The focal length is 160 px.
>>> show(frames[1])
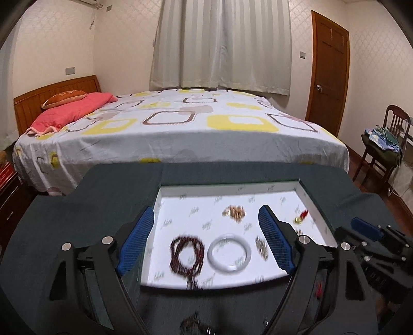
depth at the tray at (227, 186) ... 33.5 centimetres
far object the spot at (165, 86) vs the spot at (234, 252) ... The spot at (165, 86)
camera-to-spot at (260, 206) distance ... 31.8 centimetres
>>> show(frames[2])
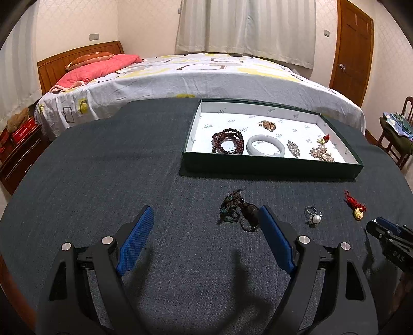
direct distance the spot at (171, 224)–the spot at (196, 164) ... 8.7 centimetres
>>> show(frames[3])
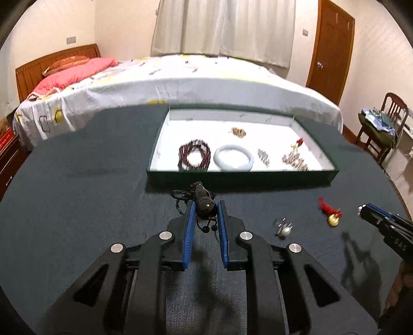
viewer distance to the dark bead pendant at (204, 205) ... 11.8 centimetres
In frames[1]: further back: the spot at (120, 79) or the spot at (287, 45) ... The spot at (120, 79)
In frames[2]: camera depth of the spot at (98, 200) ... 18.4 centimetres
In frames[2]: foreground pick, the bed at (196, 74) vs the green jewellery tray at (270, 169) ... The green jewellery tray
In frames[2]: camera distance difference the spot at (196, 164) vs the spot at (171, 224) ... 4.9 centimetres
